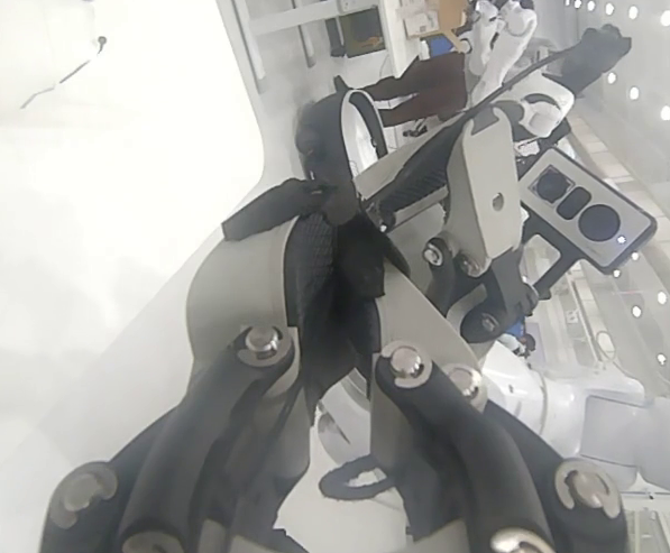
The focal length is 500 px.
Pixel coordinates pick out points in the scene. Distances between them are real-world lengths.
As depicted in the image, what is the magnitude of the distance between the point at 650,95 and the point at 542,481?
7.42 meters

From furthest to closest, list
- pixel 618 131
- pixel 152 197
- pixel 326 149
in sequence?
pixel 618 131 > pixel 326 149 > pixel 152 197

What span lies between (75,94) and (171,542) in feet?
1.09

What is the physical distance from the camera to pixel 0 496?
1.950 ft

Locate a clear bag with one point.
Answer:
[40,28]

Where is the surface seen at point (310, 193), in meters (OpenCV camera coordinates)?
(-0.006, -0.021, 0.124)

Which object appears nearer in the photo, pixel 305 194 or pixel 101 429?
pixel 305 194

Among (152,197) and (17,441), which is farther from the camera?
(152,197)

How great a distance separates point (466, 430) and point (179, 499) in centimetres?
4.4

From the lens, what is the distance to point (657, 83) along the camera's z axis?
5849 millimetres

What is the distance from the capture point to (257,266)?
11.1 cm

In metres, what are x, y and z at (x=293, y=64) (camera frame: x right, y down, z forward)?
(-0.200, -1.052, 2.369)

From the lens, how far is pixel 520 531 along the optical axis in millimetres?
68

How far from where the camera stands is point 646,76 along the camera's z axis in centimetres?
591.1

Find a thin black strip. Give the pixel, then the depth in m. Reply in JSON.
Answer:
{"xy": [242, 500], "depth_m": 0.084}

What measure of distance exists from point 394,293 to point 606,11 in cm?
756.3

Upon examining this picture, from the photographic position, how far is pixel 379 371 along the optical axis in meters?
0.09

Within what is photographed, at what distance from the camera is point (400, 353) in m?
0.09

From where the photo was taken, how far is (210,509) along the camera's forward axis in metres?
0.08
